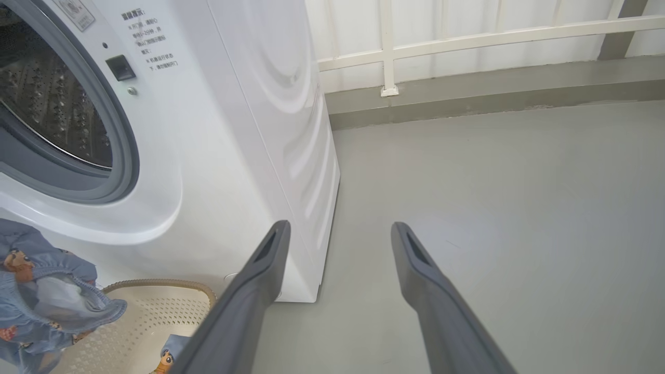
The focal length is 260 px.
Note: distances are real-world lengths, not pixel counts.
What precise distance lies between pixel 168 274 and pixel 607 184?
91.5cm

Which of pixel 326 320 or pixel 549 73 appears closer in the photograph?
pixel 326 320

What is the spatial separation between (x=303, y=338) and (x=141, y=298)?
313 millimetres

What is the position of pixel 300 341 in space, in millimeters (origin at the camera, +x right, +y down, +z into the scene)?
(-54, 262, 432)

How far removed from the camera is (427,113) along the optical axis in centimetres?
89.0

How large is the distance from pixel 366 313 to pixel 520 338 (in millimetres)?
230

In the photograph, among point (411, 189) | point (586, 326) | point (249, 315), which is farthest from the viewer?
point (411, 189)

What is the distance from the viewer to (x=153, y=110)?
0.258 m

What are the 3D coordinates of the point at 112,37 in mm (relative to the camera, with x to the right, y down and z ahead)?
(-192, -131, 214)

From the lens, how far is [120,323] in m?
0.459

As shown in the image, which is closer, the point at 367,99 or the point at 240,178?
the point at 240,178

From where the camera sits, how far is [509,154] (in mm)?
683

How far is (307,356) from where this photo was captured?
16.18 inches

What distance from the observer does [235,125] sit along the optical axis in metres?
0.254

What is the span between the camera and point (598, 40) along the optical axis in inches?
32.14

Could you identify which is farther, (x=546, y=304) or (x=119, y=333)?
(x=119, y=333)

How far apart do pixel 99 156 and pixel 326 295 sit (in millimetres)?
474

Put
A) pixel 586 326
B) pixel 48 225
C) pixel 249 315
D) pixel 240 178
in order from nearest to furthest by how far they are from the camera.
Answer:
pixel 249 315 < pixel 240 178 < pixel 586 326 < pixel 48 225

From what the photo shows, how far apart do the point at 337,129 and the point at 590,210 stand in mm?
743

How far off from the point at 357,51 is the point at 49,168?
2.916 ft

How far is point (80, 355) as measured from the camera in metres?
0.400

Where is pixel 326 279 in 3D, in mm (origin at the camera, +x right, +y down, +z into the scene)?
(-12, 185, 514)

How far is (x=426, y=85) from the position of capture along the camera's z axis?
3.204 ft
